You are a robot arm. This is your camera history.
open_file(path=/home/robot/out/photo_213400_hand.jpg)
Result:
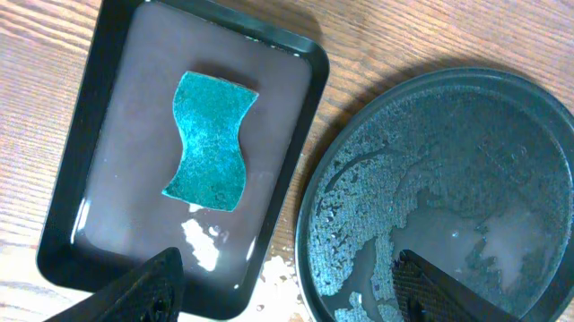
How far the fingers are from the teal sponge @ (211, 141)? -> Estimated at 18.3 centimeters.
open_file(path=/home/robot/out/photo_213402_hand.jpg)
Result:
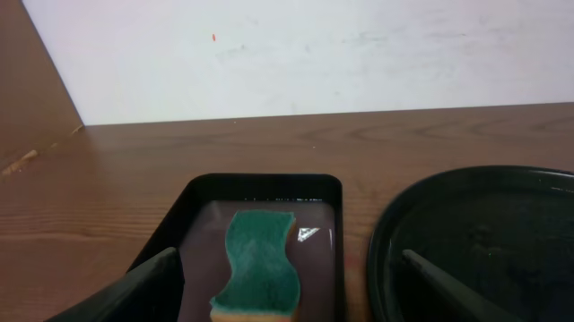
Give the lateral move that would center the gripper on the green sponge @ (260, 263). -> Estimate: 2.5 centimeters to the left.
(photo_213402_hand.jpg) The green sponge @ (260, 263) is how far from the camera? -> The green sponge @ (260, 263) sits about 26.4 centimeters away.
